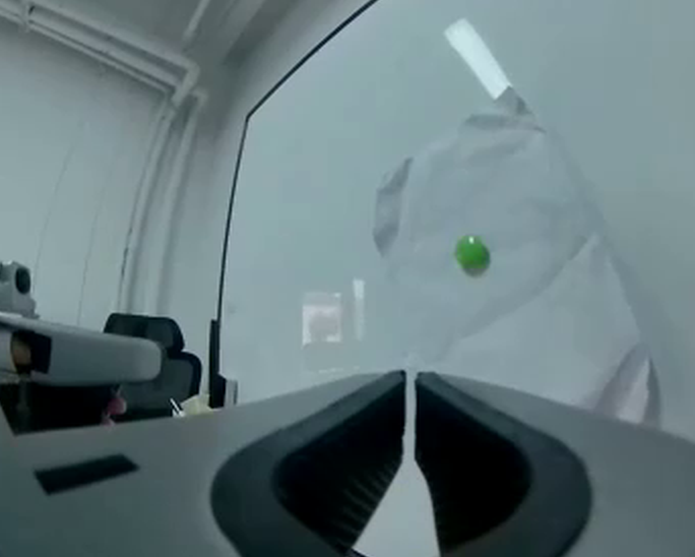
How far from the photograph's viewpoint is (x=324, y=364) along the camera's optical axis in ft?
1.333

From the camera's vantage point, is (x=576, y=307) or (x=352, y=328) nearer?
(x=576, y=307)

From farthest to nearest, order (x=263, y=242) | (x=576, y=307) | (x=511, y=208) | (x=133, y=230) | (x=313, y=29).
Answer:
(x=133, y=230) → (x=313, y=29) → (x=263, y=242) → (x=511, y=208) → (x=576, y=307)

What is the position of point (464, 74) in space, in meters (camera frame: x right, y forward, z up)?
(0.124, 0.276, 0.227)

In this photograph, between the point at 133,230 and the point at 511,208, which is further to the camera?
the point at 133,230

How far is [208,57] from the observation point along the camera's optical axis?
88.78 inches

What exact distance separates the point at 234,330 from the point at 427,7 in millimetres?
680

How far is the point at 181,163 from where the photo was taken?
2.091 m

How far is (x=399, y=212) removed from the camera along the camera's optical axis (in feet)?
1.084

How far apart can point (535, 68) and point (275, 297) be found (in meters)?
0.485

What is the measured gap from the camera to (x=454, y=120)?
28.4 centimetres

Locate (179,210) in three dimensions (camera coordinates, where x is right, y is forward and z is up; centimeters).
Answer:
(-120.0, 208.4, 44.0)

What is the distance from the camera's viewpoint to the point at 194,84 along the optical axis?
1.873 m

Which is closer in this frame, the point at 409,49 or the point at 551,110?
the point at 551,110

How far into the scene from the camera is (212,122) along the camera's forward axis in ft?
7.530

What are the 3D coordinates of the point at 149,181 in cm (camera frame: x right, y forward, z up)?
(-138.3, 193.6, 60.1)

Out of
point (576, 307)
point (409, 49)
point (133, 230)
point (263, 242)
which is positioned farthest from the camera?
point (133, 230)

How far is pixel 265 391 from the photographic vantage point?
524 millimetres

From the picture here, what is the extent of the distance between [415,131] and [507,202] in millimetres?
152

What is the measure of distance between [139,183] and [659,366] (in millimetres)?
2513

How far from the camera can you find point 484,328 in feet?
0.808

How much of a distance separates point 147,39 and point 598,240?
111.56 inches

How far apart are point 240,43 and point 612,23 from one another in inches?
122.35
